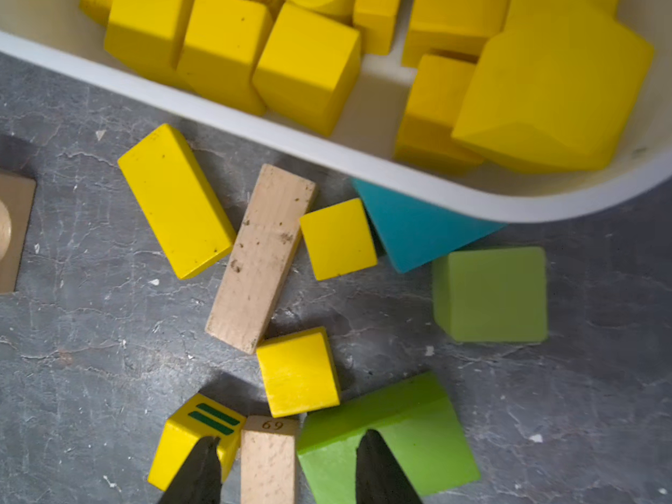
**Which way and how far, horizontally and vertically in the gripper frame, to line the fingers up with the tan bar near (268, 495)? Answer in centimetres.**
left: 1 cm, then down: 7 cm

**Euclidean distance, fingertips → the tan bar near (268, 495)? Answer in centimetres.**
8 cm

